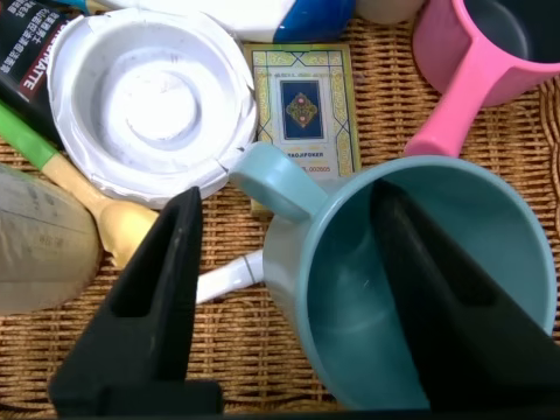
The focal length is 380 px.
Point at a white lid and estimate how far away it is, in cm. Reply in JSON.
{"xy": [149, 77], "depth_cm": 19.7}
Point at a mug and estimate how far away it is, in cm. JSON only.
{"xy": [551, 42], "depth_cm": 22.4}
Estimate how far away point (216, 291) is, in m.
0.193
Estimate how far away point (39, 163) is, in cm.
20.3
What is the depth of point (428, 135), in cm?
15.7
